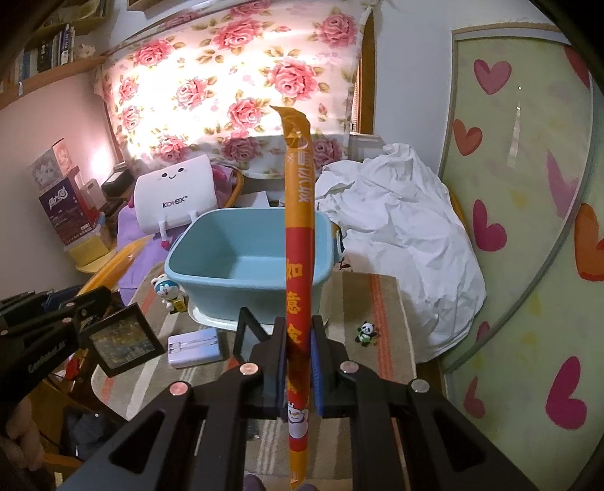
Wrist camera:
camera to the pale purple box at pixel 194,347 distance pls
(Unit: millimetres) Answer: approx. 426 mm
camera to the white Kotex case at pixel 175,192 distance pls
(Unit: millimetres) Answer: approx. 820 mm
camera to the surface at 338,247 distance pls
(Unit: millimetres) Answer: approx. 454 mm
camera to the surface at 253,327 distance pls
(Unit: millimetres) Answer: approx. 375 mm
